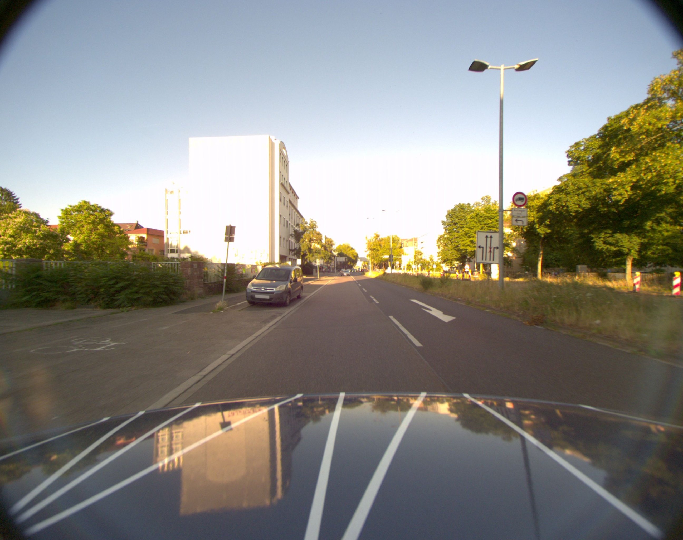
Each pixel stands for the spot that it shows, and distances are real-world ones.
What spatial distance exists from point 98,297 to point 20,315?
2.02m

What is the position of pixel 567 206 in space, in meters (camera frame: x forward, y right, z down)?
(19.41, 18.21, -5.34)

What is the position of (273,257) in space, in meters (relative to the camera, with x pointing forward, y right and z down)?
(38.03, -11.05, -2.44)

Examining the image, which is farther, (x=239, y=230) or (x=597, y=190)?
(x=239, y=230)

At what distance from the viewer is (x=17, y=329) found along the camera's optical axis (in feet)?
20.0

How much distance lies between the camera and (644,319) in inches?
213

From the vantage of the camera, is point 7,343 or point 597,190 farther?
point 597,190

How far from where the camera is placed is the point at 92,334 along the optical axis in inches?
237

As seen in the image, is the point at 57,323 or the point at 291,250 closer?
the point at 57,323

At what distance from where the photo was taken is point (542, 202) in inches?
984

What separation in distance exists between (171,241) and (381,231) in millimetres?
42585

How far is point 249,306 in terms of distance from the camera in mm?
10280

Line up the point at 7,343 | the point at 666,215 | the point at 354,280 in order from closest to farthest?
the point at 7,343, the point at 666,215, the point at 354,280

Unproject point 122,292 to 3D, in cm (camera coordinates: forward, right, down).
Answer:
(840, -771, 68)

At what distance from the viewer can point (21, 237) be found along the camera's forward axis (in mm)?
41659

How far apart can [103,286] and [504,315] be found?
13.5 metres

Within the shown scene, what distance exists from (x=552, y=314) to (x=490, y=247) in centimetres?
636

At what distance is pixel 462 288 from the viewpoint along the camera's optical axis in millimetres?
11546

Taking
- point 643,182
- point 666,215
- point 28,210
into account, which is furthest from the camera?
point 28,210

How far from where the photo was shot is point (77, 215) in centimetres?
4071

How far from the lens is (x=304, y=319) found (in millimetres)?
8180

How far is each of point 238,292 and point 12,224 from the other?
190ft

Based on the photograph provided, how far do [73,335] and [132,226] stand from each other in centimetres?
9887
